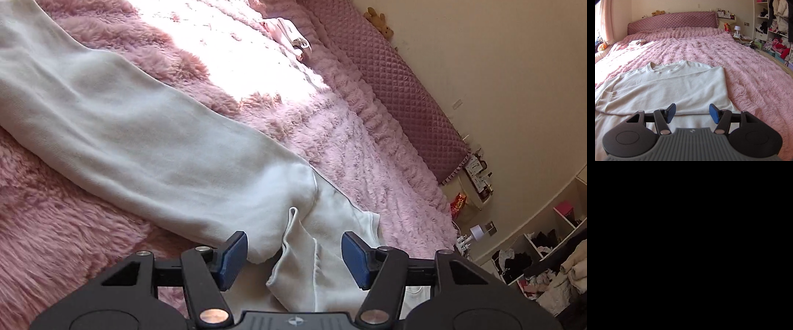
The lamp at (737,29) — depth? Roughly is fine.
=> 119 cm
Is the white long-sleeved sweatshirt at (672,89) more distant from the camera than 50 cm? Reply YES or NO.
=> NO
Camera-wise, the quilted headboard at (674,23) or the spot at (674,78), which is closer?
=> the spot at (674,78)
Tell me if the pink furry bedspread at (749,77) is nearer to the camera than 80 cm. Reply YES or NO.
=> YES
